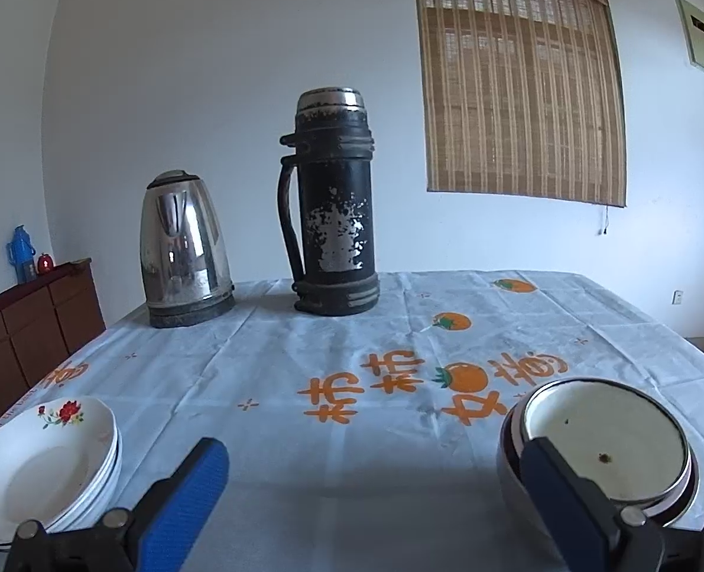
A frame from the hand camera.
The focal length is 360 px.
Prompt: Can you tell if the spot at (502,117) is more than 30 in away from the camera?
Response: Yes

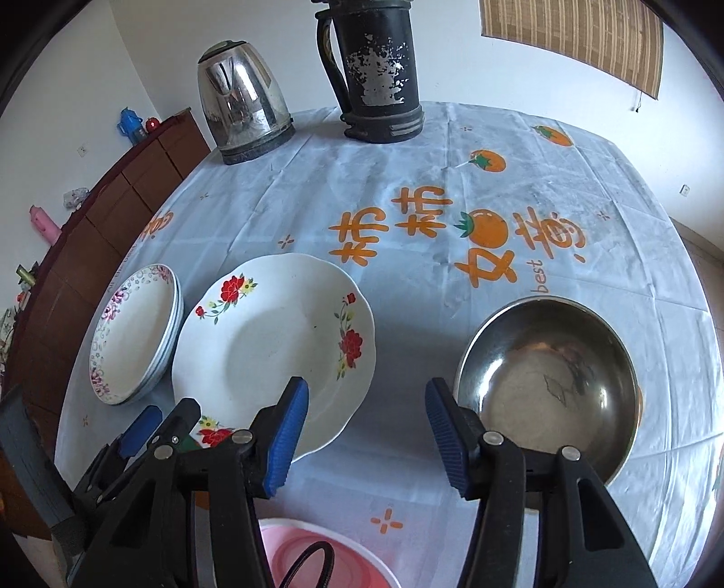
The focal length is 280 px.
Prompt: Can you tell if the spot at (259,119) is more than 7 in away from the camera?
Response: Yes

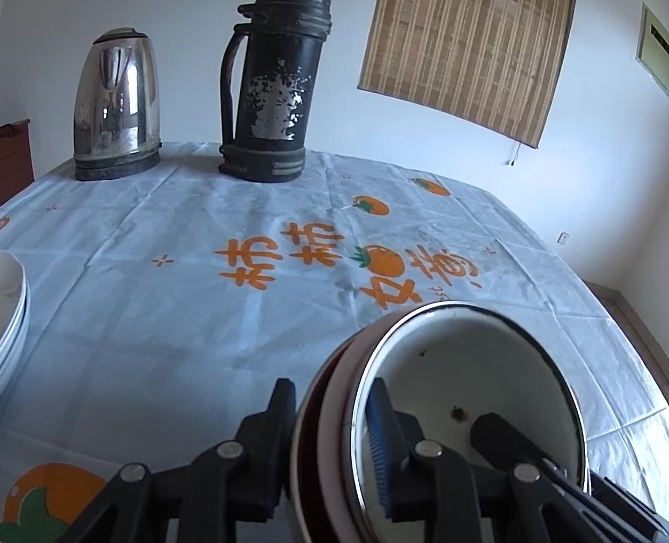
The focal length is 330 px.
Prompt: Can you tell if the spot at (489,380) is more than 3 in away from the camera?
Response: Yes

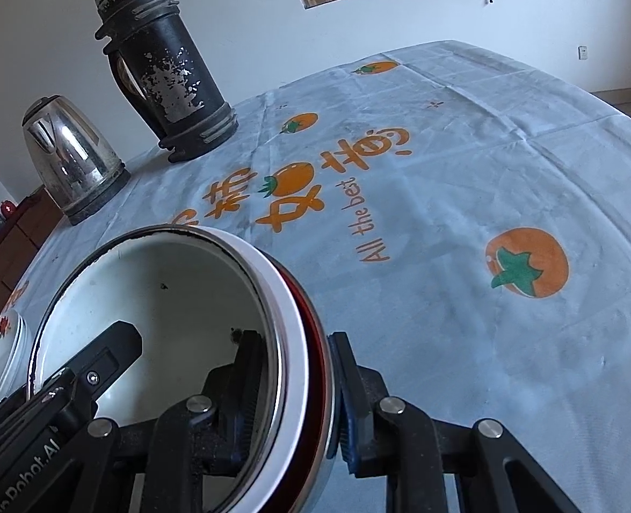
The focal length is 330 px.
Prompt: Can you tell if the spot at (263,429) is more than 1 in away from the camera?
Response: Yes

